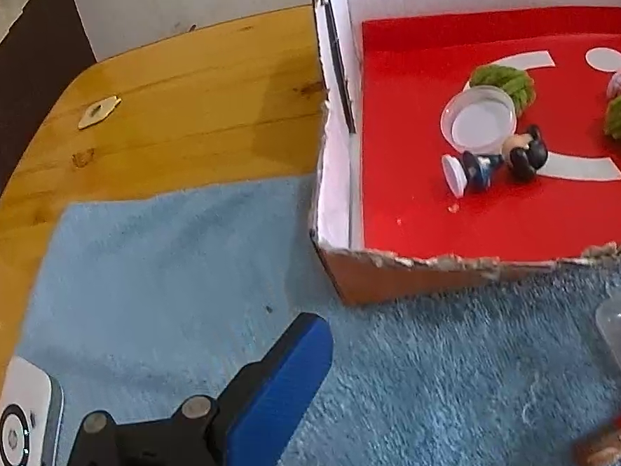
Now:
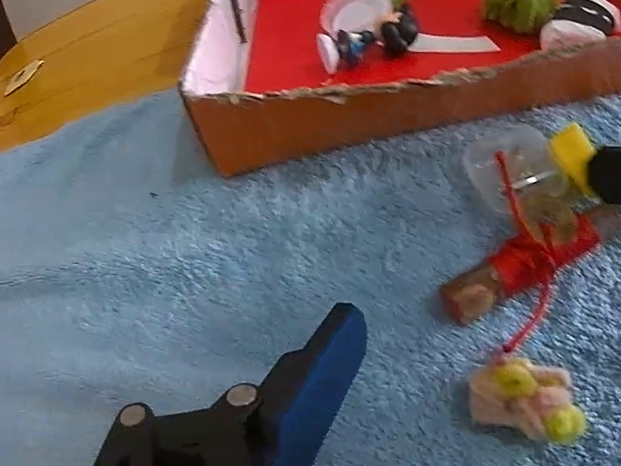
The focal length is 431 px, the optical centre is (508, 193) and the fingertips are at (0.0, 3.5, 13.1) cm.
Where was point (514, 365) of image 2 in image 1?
out of view
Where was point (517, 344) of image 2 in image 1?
out of view
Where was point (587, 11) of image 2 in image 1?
out of view
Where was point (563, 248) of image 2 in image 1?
out of view
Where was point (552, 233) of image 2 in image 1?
out of view
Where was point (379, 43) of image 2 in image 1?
[506, 165]
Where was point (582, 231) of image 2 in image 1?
out of view
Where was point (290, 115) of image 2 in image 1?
[433, 276]
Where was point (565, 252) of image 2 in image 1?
out of view
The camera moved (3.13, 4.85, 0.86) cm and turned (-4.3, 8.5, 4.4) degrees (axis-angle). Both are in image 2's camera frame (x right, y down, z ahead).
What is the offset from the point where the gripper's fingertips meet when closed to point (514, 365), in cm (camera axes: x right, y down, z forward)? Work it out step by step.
In image 1: out of view, so can't triangulate
Estimated depth ≈ 11.5 cm
Right of the camera ≈ 0.1 cm
Down from the camera ≈ 4.9 cm
From the fingertips = (right, down, depth) - fingertips = (0.1, 4.9, 11.5) - (0.0, 3.5, 13.1) = (0.1, 1.4, -1.6) cm
Between the fingers? yes
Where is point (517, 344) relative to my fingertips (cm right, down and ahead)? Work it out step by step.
In image 1: out of view, so can't triangulate
Estimated depth ≈ 13.0 cm
Right of the camera ≈ 0.3 cm
Down from the camera ≈ 4.8 cm
From the fingertips = (right, down, depth) - fingertips = (0.3, 4.8, 13.0) - (0.0, 3.5, 13.1) = (0.3, 1.3, -0.1) cm
Between the fingers? maybe
